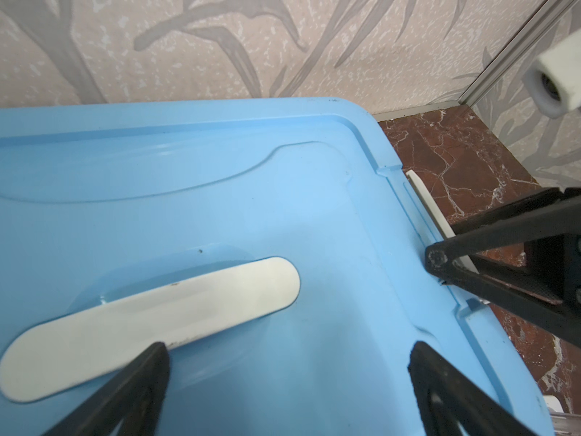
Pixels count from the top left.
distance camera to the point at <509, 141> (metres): 0.621
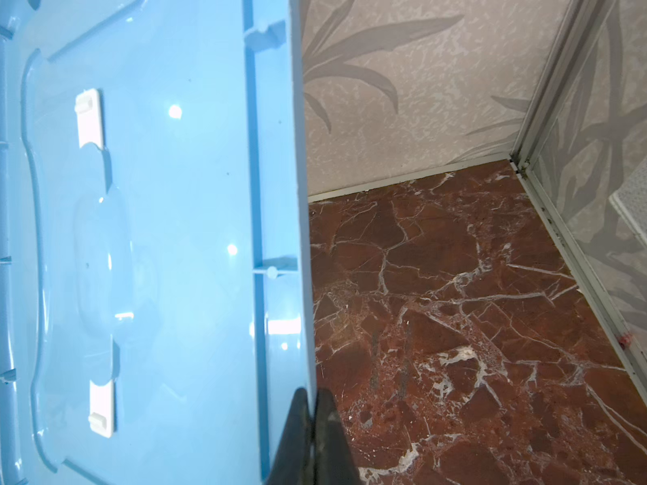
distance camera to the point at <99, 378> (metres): 0.141
